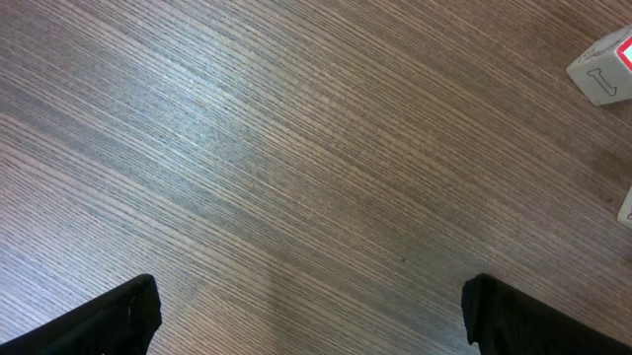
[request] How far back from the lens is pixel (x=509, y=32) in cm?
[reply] around 20 centimetres
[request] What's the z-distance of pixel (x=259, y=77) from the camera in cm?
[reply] around 19 centimetres
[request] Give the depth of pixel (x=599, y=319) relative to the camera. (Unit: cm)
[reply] around 20 centimetres
